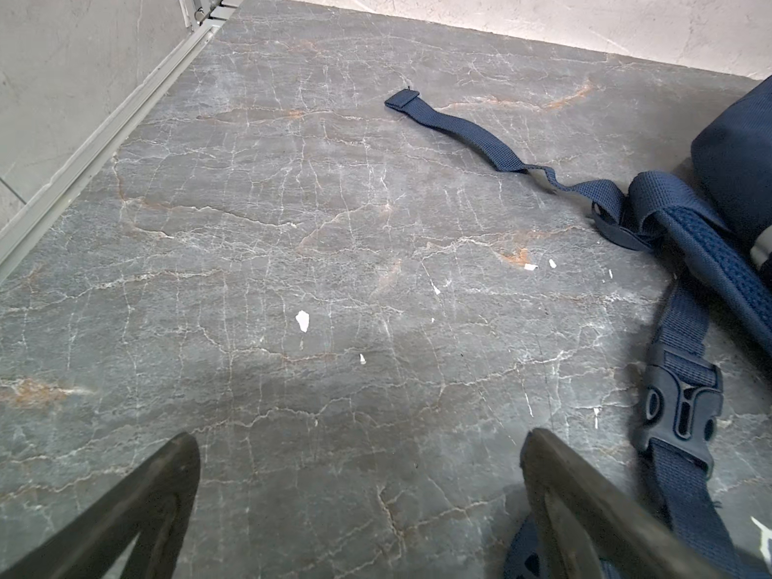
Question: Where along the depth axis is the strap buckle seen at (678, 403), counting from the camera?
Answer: 139 millimetres

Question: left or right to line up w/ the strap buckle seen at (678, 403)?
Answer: Right

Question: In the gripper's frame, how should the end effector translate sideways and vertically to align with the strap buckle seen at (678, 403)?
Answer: 135 millimetres right / 21 millimetres down

